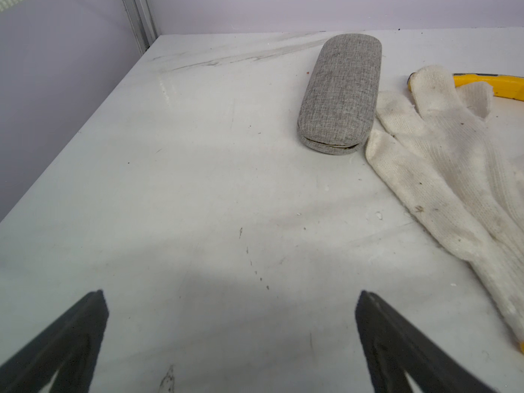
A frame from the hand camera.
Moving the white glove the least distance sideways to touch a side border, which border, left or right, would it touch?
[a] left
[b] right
b
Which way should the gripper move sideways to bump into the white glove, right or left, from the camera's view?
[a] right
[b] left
a
